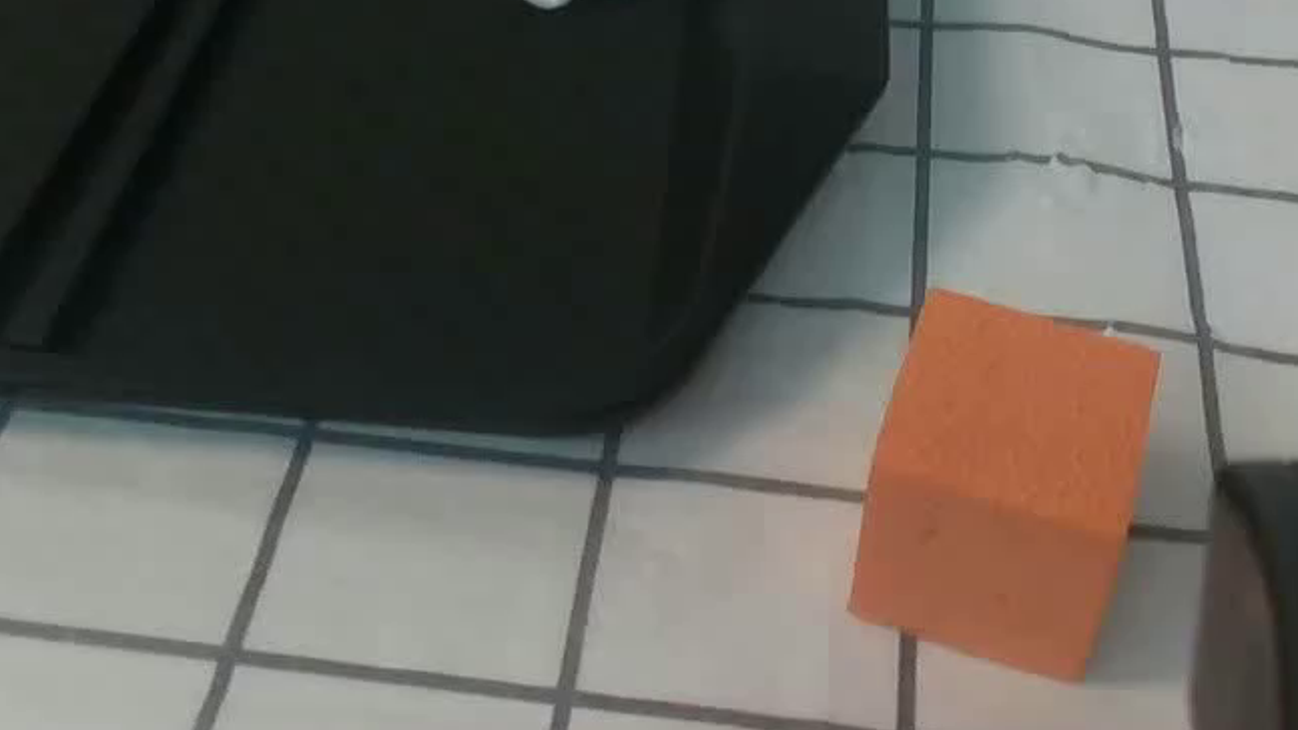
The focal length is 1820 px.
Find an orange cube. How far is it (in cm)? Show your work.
Pixel: (1002, 500)
Edges: (960, 651), (1047, 317)
Size in the image = √((1047 − 960)² + (651 − 317)²) = 345 px
True size ≈ 4.8 cm
Depth = focal length × true size / size in the image = 1820 × 4.8 / 345 = 25.3 cm
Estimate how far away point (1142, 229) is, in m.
0.32
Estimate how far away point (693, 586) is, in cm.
26.4
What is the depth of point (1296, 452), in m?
0.28
